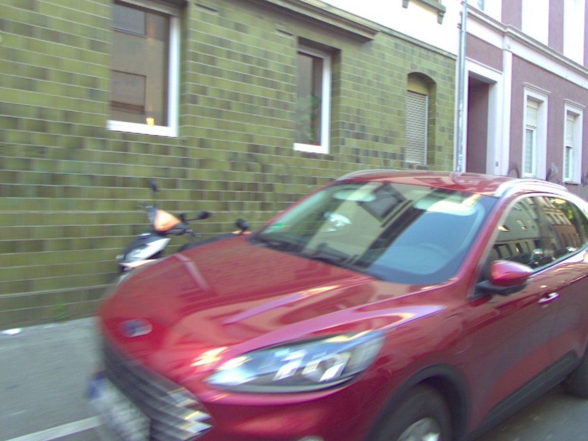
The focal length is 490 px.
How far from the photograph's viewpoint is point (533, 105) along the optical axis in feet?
41.8

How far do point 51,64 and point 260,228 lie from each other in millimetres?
2854

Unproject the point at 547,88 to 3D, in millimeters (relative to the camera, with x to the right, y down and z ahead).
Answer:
(6465, -3270, 12781)

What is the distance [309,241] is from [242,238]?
521 millimetres

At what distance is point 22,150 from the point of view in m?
4.51

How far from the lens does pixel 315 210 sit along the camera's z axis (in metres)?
3.75

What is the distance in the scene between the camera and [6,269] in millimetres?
4470

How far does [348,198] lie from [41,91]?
3254 mm

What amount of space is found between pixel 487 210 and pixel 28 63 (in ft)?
13.9

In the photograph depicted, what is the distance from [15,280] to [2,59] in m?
2.00

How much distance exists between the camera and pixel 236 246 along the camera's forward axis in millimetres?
3125

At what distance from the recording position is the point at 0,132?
14.4 feet

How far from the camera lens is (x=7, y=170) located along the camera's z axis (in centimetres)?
443

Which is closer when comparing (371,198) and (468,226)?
(468,226)

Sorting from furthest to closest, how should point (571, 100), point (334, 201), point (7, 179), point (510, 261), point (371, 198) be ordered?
point (571, 100) → point (7, 179) → point (510, 261) → point (334, 201) → point (371, 198)

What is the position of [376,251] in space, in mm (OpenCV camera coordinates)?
(684, 246, 4160)

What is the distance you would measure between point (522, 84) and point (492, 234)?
10.6 meters

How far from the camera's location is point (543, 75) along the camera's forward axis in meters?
12.8

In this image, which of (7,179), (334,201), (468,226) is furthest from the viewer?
(7,179)

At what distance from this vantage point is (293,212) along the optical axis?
3.61m

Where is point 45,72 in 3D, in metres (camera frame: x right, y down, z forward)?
(-2.43, -1.40, 4.59)

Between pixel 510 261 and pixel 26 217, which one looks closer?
pixel 510 261

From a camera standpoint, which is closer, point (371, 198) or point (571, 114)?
point (371, 198)
